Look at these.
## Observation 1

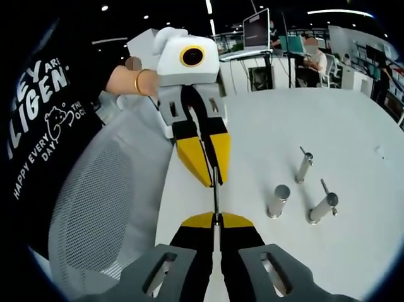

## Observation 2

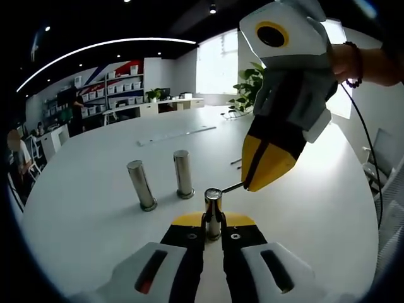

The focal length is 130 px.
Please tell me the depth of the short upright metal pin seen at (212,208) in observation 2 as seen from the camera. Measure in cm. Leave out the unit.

10.4

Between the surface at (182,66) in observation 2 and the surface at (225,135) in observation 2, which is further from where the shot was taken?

surface at (182,66) in observation 2

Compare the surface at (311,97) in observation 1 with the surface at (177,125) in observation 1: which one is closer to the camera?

surface at (177,125) in observation 1

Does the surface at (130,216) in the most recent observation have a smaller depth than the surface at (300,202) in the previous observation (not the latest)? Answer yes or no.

Yes

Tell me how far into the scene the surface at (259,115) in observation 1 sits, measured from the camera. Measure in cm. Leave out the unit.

36.5

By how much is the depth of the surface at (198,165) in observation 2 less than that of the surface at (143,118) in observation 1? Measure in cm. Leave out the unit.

5.1

